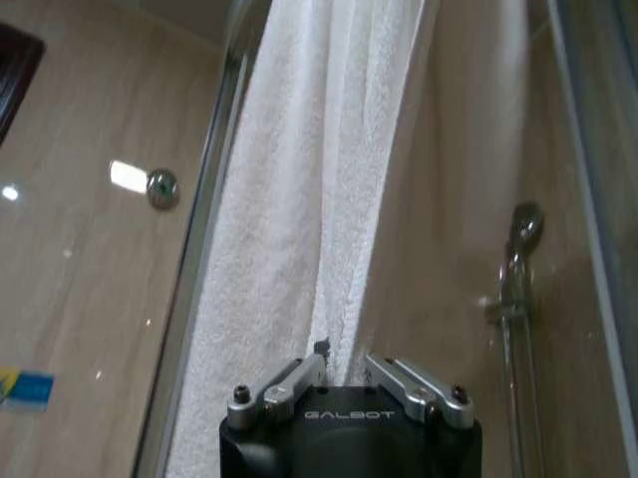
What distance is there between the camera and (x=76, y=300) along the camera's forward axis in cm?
103.8

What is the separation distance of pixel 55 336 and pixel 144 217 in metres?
0.377

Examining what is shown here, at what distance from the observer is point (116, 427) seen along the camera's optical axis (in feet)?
3.195

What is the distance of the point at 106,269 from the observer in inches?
42.68

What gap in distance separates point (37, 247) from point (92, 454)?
1.723ft

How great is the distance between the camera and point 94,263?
107.9 cm

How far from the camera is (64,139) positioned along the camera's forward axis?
1168 millimetres

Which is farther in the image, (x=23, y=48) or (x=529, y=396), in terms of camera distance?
(x=23, y=48)

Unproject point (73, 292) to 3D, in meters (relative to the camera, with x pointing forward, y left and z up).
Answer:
(1.041, 0.808, -0.118)

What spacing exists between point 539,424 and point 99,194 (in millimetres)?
1367

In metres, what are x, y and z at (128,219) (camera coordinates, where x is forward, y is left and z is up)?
(1.150, 0.695, 0.064)

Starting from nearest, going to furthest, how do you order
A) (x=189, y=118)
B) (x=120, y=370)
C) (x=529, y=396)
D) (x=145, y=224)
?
(x=529, y=396)
(x=120, y=370)
(x=145, y=224)
(x=189, y=118)

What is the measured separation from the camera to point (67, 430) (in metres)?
0.942

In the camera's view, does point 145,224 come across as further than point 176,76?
No

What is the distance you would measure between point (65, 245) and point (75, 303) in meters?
0.153

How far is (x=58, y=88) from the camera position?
4.006 feet

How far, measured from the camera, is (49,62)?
124.1 centimetres

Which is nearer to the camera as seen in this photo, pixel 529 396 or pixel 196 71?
pixel 529 396

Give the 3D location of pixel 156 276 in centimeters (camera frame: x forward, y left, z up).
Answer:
(111.5, 57.7, -8.4)

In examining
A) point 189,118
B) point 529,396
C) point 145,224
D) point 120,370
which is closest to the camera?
point 529,396

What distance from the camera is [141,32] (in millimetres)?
1416

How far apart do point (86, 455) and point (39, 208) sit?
62.1 cm

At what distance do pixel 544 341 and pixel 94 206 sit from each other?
1.344 m
